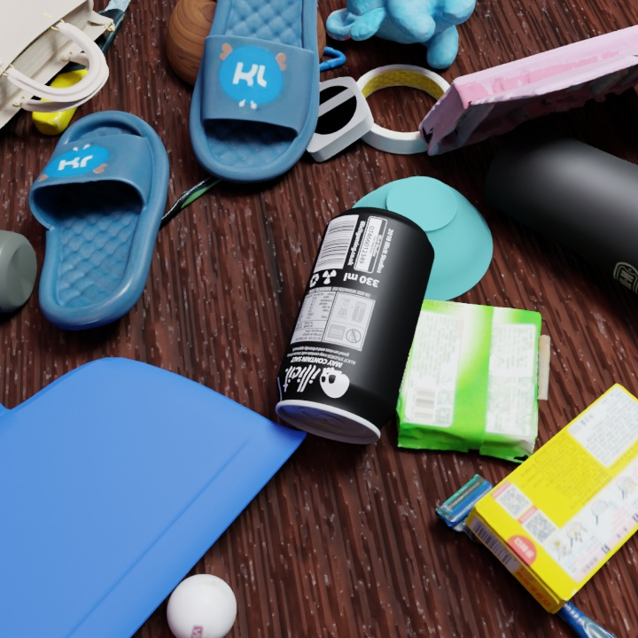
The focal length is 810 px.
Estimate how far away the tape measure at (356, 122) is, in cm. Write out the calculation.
Edge pixels: (328, 79), (328, 160)
Real size: about 6.8 cm
Apparent size = 160 - 79 = 81 px
Depth = focal length * real size / apparent size = 810 * 6.8 / 81 = 68.0 cm
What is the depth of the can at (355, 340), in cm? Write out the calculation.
Edge pixels: (388, 210), (326, 439)
Real size: about 16.0 cm
Apparent size = sqrt((388 - 326)^2 + (439 - 210)^2) = 237 px
Depth = focal length * real size / apparent size = 810 * 16.0 / 237 = 54.7 cm
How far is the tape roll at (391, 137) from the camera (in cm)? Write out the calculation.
Edge pixels: (357, 86), (449, 86)
Real size: about 8.1 cm
Apparent size = 449 - 357 = 92 px
Depth = focal length * real size / apparent size = 810 * 8.1 / 92 = 71.3 cm
